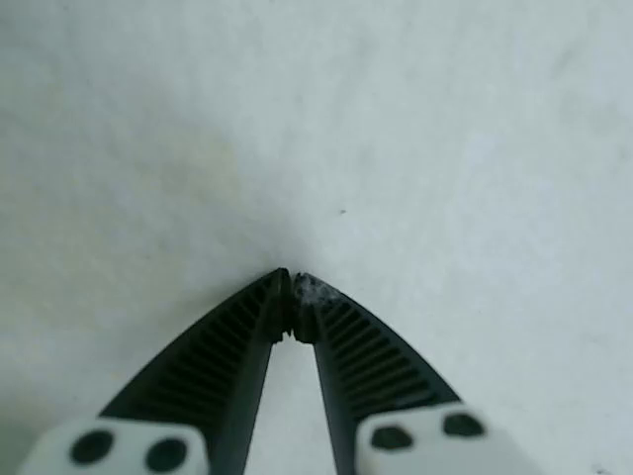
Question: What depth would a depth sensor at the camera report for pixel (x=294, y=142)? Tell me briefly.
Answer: About 13.1 cm from the camera.

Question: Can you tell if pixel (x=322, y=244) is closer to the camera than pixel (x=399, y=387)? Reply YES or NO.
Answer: NO.

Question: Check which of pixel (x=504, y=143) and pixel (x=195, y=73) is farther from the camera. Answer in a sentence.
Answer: Pixel (x=504, y=143), it's more distant.

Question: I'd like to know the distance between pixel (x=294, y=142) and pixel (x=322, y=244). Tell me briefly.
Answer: Estimated: 3.3 cm.

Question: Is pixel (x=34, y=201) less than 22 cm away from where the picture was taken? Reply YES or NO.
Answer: YES.

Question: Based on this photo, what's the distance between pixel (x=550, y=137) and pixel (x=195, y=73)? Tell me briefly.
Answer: Just about 11.4 cm.

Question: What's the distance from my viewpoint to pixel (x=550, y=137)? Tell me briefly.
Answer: Estimated at 14.8 cm.

